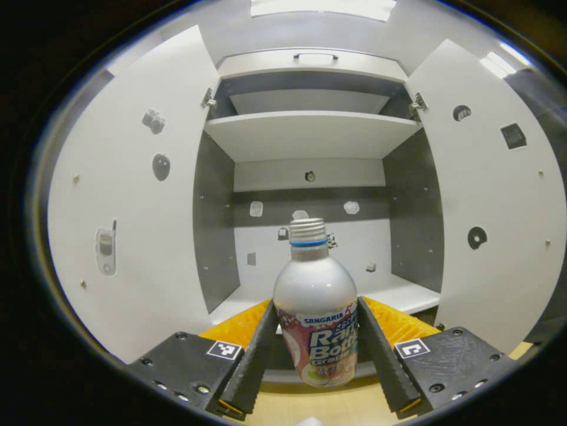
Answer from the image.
The direct distance between the open white cabinet at <309, 133> and the silver bottle at <315, 319> works out to 42 centimetres.
From the viewpoint of this photo, the silver bottle at <315, 319> is 9 centimetres away.
Of the pair the point at <255, 267> and the open white cabinet at <309, 133>, the one farther out is the point at <255, 267>.
Between the point at <293, 127> and the point at <205, 147>, the distance is 20 centimetres.
